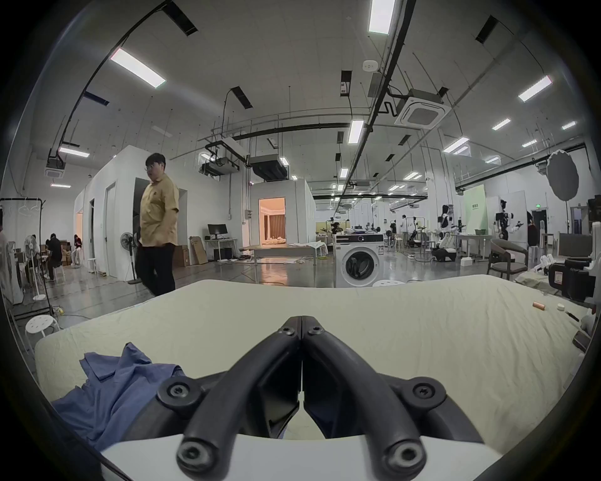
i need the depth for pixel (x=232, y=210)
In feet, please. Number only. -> 21.0
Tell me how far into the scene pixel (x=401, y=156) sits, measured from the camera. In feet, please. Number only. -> 26.1
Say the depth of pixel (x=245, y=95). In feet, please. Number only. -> 13.4
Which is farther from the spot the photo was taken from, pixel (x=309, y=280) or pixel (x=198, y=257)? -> pixel (x=198, y=257)
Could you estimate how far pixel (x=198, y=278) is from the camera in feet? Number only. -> 10.7
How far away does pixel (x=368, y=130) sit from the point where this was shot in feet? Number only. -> 12.7
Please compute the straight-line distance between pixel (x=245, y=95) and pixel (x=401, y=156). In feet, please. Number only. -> 26.7
